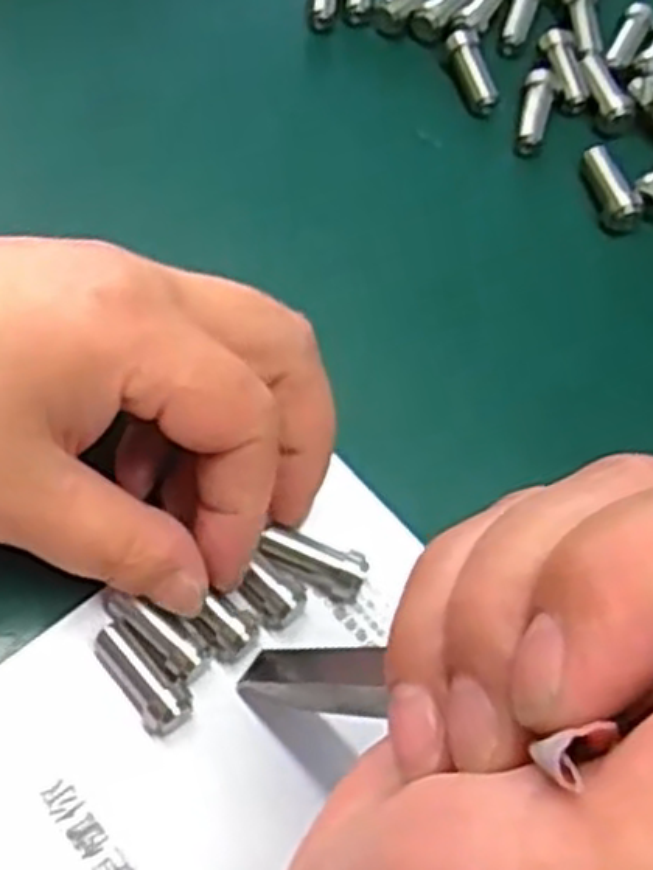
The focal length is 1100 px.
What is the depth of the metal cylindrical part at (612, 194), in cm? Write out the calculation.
Edges: (597, 145), (627, 233)
Real size ≈ 2.7 cm
Size in pixels = √((627 − 597)² + (233 − 145)²) = 93 px
Depth = focal length × real size ÷ size in pixels = 1100 × 2.7 ÷ 93 = 31.9 cm
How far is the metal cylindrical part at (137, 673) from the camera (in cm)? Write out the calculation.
Edges: (106, 624), (177, 728)
Real size ≈ 2.9 cm
Size in pixels = √((177 − 106)² + (728 − 624)²) = 126 px
Depth = focal length × real size ÷ size in pixels = 1100 × 2.9 ÷ 126 = 25.3 cm
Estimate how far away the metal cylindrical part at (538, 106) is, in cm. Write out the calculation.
Edges: (542, 67), (529, 155)
Real size ≈ 2.7 cm
Size in pixels = √((542 − 529)² + (155 − 67)²) = 89 px
Depth = focal length × real size ÷ size in pixels = 1100 × 2.7 ÷ 89 = 33.4 cm
